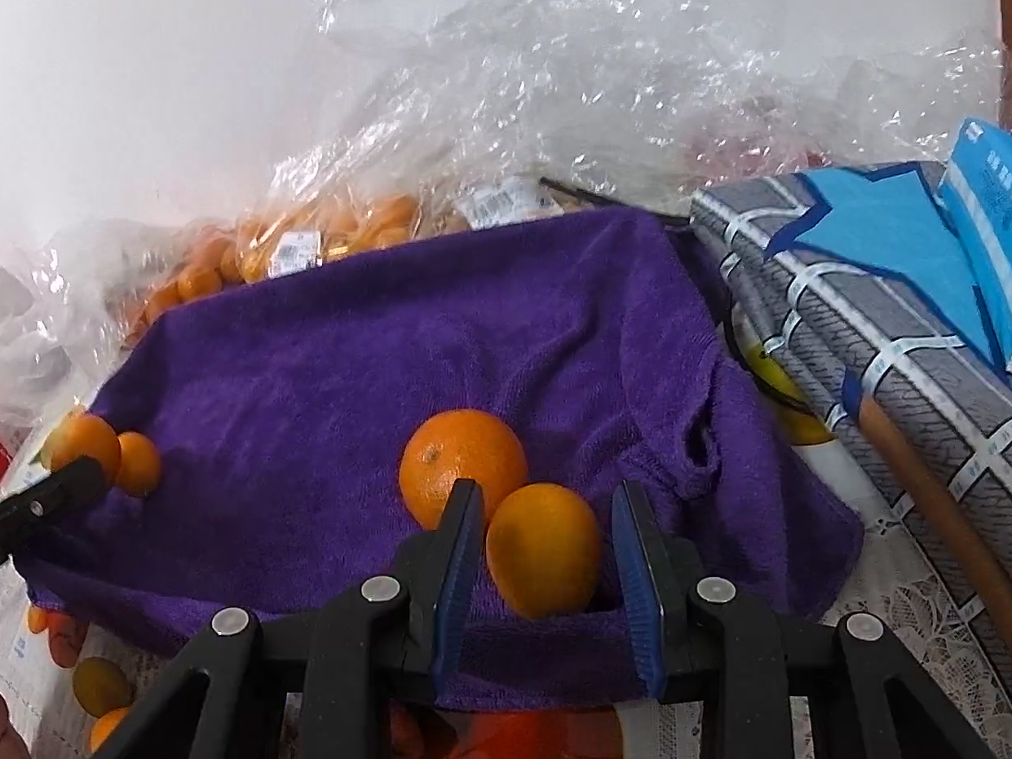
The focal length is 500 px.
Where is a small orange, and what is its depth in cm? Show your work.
Position in the image: (462, 443)
Endpoints: (399, 476), (525, 457)
Apparent size = √((525 - 399)² + (476 - 457)²) = 127 px
Physical size ≈ 4.0 cm
Depth = focal length · physical size / apparent size = 500 · 4.0 / 127 = 15.7 cm
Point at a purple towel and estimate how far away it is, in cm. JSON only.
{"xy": [281, 399], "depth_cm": 23.3}
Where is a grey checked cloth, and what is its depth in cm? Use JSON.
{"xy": [833, 325], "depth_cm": 14.3}
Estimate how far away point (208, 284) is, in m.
0.353
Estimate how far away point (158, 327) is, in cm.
26.9
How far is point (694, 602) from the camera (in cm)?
7.3
